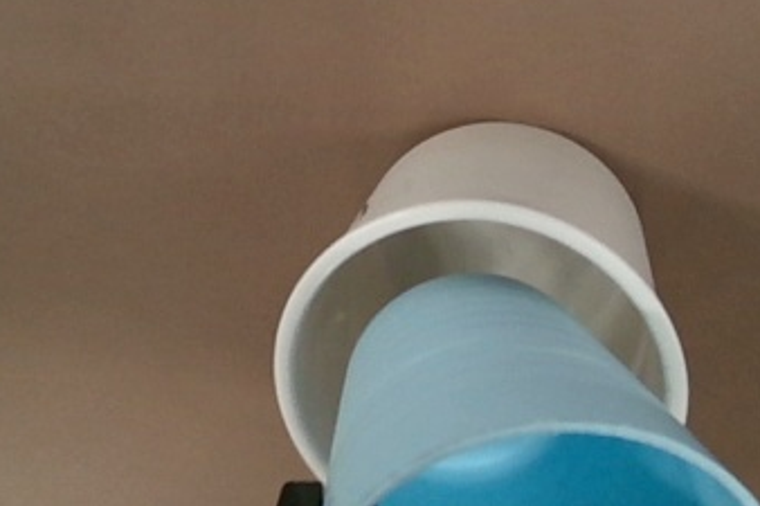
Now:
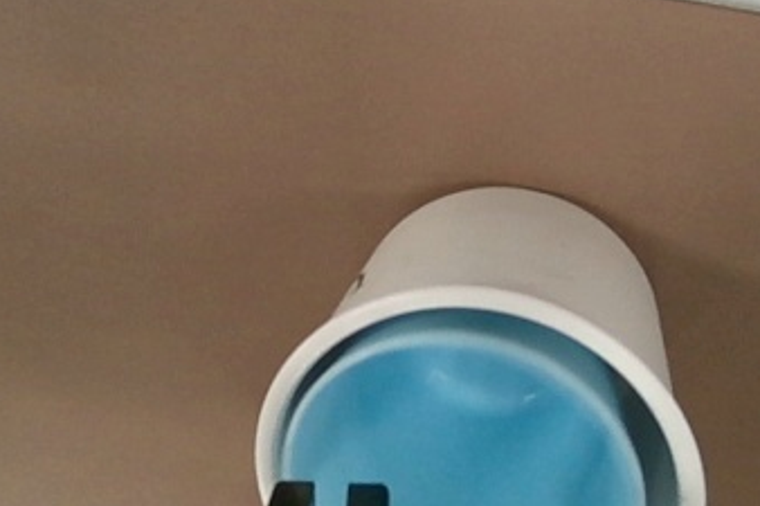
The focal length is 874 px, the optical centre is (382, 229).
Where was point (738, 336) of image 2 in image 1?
[724, 258]
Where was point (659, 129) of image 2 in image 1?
[648, 62]
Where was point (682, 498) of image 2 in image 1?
[673, 389]
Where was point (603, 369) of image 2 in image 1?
[599, 274]
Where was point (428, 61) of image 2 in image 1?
[428, 2]
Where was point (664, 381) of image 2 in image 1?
[655, 284]
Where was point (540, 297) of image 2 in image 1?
[541, 208]
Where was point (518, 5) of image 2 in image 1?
out of view
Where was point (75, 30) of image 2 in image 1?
out of view
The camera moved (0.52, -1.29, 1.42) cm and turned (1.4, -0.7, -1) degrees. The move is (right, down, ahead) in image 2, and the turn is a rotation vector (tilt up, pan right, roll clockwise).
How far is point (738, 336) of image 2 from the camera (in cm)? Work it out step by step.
In image 1: (724, 258)
Lens distortion: small
With the camera's turn undone = (724, 258) rotated by (-1.4, 0.7, 1) degrees = (736, 286)
Shift in y = 286 − 336 = -50 px
Pixels from centre = 286 − 229 = 57 px
Depth = (focal length × move down − pixels from centre × move ahead) / shift = (874 × (-1.29) − 57 × 1.42) / (-50) = (-1127.46 − 80.94) / (-50) = -1208.4 / (-50) = 24.2 cm
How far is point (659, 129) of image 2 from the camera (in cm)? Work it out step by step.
In image 1: (648, 62)
Lens distortion: small
With the camera's turn undone = (648, 62) rotated by (-1.4, 0.7, 1) degrees = (661, 88)
Shift in y = 88 − 129 = -41 px
Pixels from centre = 88 − 229 = -141 px
Depth = (focal length × move down − pixels from centre × move ahead) / shift = (874 × (-1.29) − (-141) × 1.42) / (-41) = (-1127.46 − (-200.22)) / (-41) = -927.24 / (-41) = 22.6 cm
